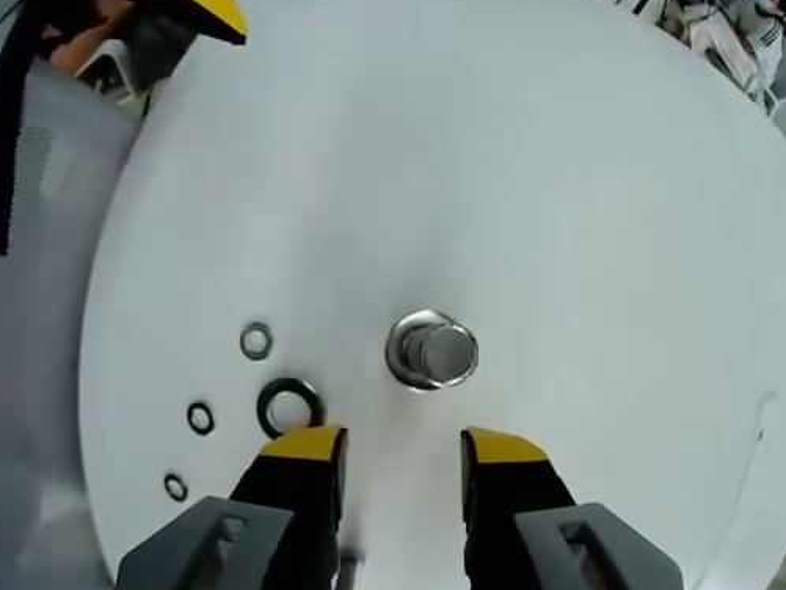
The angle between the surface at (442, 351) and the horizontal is 5°.
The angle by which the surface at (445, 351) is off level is 5°.
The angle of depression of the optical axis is 82°.
